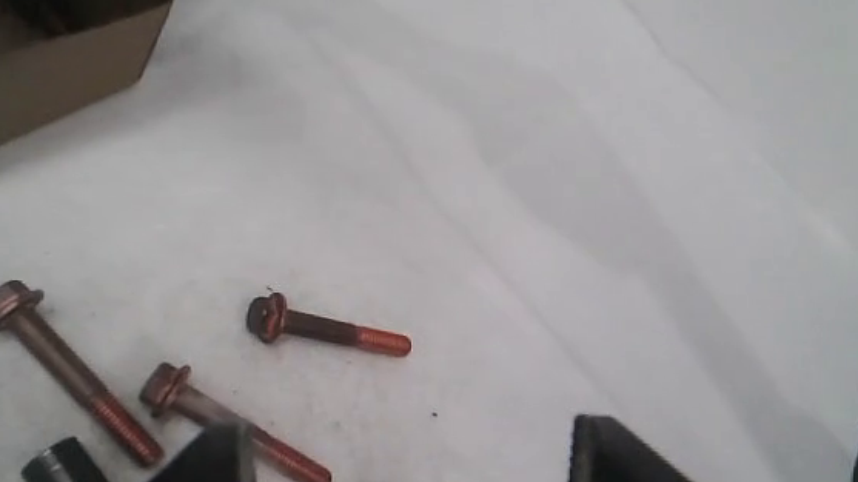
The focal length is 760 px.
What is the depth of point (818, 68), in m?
0.550
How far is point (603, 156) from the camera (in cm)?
49.4
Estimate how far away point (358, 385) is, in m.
0.309
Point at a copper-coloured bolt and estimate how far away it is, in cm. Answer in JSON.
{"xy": [165, 391], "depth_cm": 25.0}
